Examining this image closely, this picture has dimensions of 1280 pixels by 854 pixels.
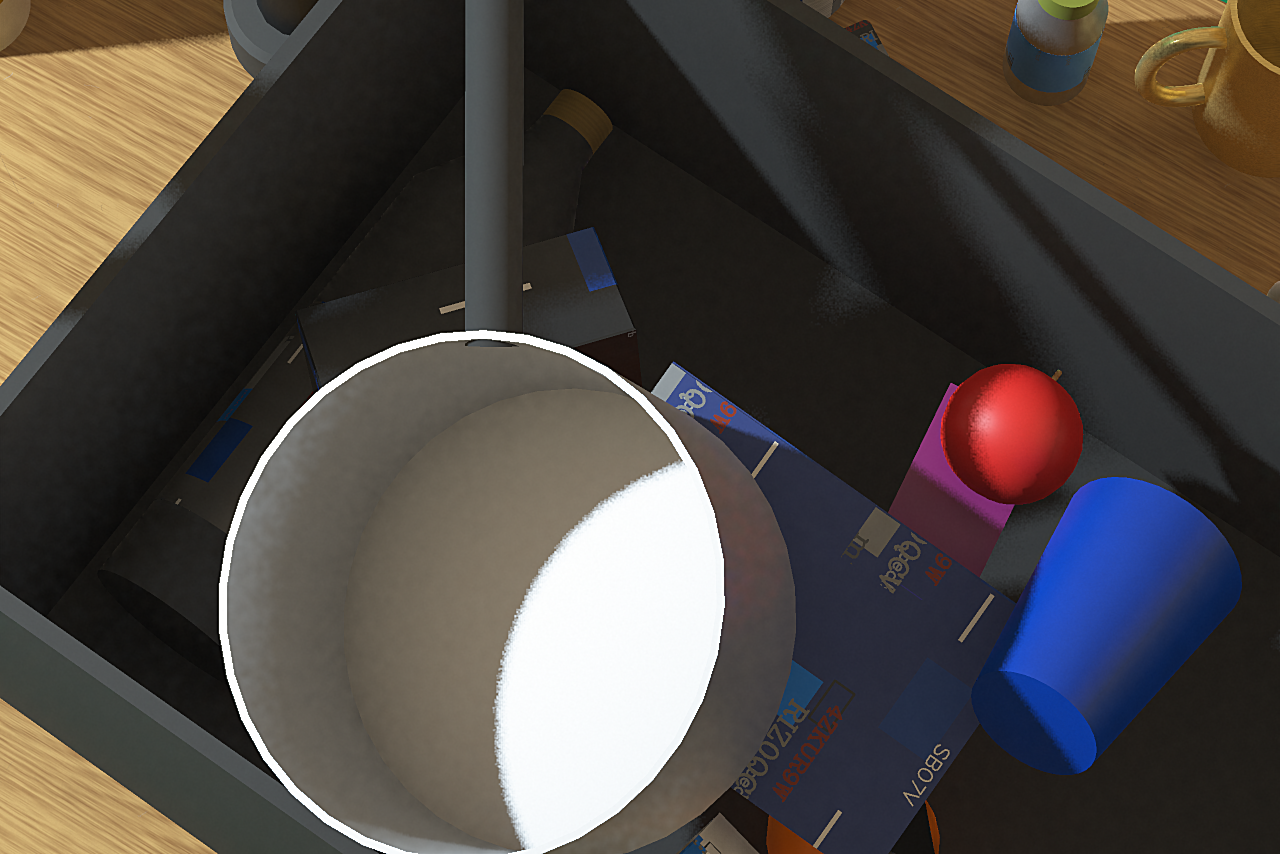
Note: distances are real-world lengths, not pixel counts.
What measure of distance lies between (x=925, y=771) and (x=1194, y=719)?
0.216 metres

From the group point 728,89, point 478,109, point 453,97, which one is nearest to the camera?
point 478,109

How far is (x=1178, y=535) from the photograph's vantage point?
1.346 meters

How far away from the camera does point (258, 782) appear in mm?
1314

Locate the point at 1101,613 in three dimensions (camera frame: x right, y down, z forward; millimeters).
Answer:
(178, 72, 1325)

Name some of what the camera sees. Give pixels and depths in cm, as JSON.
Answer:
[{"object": "cup", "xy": [1104, 622], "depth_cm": 132.3}, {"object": "pot", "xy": [503, 572], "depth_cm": 139.2}]

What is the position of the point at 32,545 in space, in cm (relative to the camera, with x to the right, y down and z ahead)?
(-26.3, 5.1, 148.7)

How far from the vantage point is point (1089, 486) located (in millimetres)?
1376

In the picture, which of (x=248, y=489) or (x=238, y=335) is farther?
(x=238, y=335)

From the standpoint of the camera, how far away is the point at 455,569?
4.587 feet

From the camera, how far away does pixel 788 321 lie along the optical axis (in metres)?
1.616

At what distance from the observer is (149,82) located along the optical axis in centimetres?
165.6

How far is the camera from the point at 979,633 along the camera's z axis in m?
1.390

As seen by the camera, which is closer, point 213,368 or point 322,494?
point 322,494

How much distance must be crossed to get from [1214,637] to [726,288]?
0.279 m

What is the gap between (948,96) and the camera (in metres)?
1.418

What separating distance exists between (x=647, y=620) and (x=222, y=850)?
25.6 centimetres

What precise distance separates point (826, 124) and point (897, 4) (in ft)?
0.657
